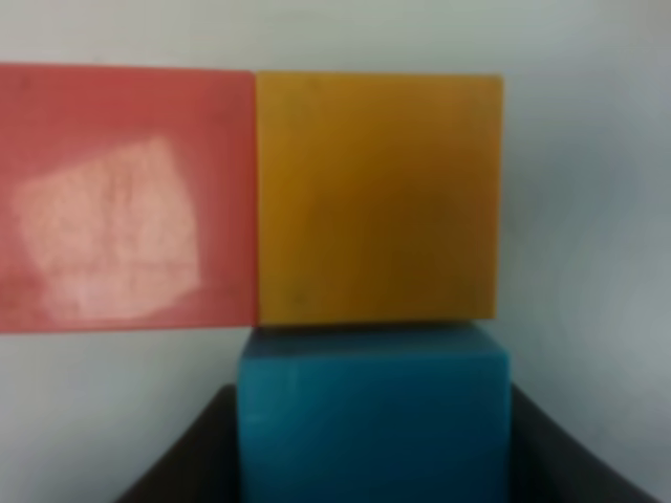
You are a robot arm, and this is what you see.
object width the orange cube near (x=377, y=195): 3.8 cm
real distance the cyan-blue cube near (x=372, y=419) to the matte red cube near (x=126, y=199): 5.1 cm
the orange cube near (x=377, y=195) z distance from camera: 9.8 cm
